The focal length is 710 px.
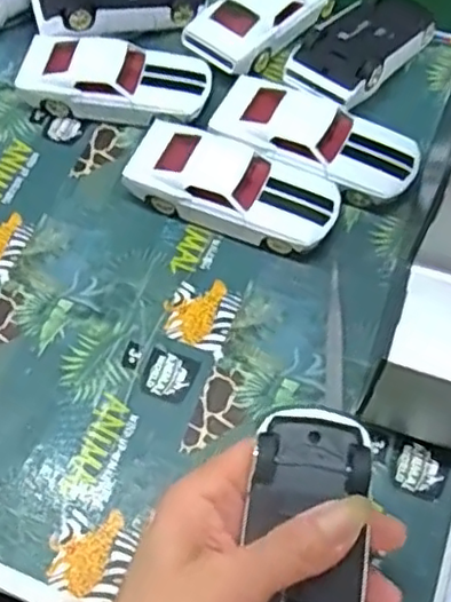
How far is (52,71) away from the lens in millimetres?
474

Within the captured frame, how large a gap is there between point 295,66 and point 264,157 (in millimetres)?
70

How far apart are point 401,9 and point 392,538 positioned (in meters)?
0.369

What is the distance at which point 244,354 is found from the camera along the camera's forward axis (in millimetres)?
407

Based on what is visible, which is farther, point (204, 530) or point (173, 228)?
point (173, 228)

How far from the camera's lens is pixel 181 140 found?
1.463ft

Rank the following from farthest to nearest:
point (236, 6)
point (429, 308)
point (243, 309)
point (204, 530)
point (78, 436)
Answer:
point (236, 6), point (243, 309), point (78, 436), point (429, 308), point (204, 530)

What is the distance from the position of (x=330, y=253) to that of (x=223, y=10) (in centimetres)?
19.6

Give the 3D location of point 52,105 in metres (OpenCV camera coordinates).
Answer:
(-0.121, -0.137, 0.488)

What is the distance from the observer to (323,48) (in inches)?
18.47

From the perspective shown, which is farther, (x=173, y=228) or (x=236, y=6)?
(x=236, y=6)

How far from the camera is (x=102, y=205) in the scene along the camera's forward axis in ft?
1.498

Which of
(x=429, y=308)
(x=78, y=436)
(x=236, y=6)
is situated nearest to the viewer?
(x=429, y=308)

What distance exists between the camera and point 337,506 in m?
0.297

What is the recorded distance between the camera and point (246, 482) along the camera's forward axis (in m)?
0.312

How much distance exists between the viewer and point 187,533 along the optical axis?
0.289m

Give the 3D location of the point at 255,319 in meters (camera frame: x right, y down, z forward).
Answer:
(0.018, 0.011, 0.417)

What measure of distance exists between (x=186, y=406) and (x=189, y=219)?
12.1 centimetres

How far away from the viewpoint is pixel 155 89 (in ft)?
1.543

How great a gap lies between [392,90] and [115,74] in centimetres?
19.6

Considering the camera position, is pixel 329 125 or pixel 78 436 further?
pixel 329 125

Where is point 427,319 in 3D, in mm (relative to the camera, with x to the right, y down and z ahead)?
(91, 8, 328)

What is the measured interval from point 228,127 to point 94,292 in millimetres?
135
